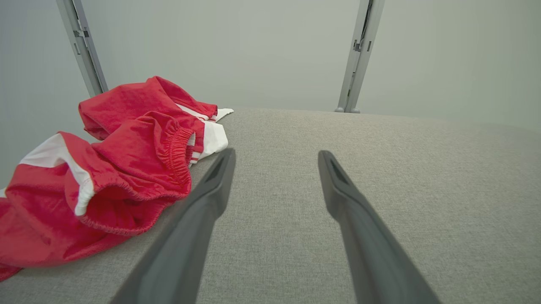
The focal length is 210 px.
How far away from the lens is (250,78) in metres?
0.813

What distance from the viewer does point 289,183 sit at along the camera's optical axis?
0.886 feet

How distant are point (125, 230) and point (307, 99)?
0.781 metres

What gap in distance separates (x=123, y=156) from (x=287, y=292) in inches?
7.81

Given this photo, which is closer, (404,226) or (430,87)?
(404,226)

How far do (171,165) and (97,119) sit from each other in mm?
140

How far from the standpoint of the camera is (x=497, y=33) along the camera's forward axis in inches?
27.12

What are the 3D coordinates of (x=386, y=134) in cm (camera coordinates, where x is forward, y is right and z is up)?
(39.4, 22.2, 2.0)

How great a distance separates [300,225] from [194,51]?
0.761 m

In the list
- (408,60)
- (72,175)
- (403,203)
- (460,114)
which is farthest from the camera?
(460,114)

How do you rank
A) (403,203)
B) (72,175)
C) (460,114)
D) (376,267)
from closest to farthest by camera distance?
(376,267)
(72,175)
(403,203)
(460,114)

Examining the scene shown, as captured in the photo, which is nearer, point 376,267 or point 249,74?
point 376,267

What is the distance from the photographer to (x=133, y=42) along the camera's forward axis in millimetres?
741

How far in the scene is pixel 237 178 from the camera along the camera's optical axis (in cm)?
27.5

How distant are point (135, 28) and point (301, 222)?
87.3cm

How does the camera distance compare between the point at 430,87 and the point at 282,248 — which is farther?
the point at 430,87

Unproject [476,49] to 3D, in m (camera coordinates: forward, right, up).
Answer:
(0.723, 0.759, 0.355)

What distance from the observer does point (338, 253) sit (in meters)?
0.201

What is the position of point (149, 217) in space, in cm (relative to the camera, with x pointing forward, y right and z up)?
(19.8, -11.7, -7.0)

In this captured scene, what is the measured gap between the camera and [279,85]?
826mm

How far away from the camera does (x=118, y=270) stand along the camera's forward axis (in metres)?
0.181

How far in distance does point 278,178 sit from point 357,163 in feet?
0.413

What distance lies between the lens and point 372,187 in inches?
10.60
